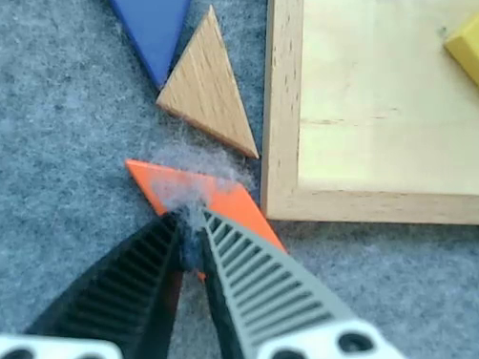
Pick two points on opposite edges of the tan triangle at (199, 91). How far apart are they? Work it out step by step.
Physical size ≈ 2.3 cm
Endpoints: (158, 105), (235, 81)
Apparent size = √((235 - 158)² + (105 - 81)²) = 81 px
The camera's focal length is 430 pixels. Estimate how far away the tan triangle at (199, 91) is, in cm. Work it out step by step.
Depth = focal length × physical size / apparent size = 430 × 2.3 / 81 = 12.2 cm
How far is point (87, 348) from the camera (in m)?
0.072
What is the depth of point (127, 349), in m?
0.077
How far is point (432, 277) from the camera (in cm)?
14.1
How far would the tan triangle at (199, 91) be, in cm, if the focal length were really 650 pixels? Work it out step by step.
Depth = focal length × physical size / apparent size = 650 × 2.3 / 81 = 18.5 cm
